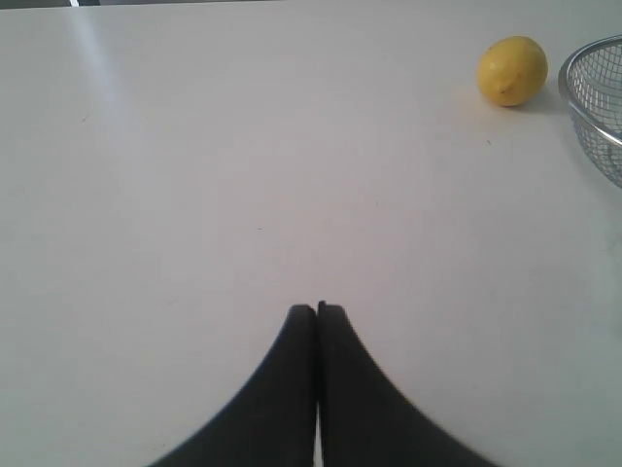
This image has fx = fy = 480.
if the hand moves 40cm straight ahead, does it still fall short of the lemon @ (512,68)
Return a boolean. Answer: false
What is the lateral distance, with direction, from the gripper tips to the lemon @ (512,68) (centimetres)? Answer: right by 15.5cm
